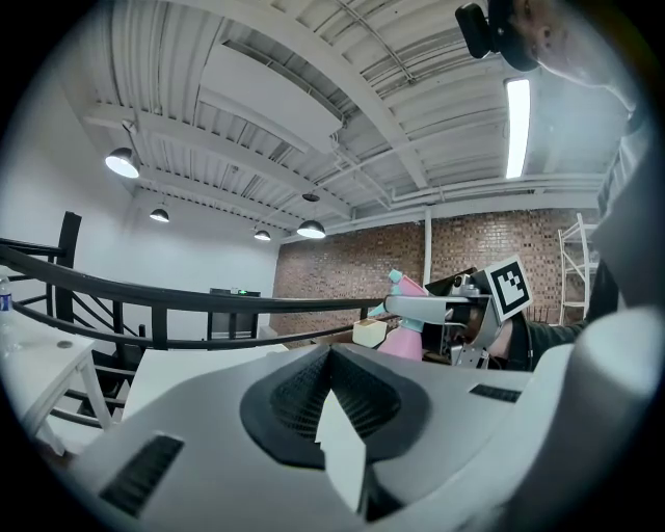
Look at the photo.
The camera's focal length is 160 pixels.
pixel (339, 197) vs pixel (348, 125), which is further away Pixel (339, 197)
depth of pixel (236, 142) Approx. 2.27m
In this picture, how far from the camera is pixel (382, 191)? Approx. 3.36m
Is it more than 20m from the camera to pixel (298, 265)? (Y/N) N
In this image, is pixel (435, 260) over 7.3m away from the camera? (Y/N) N
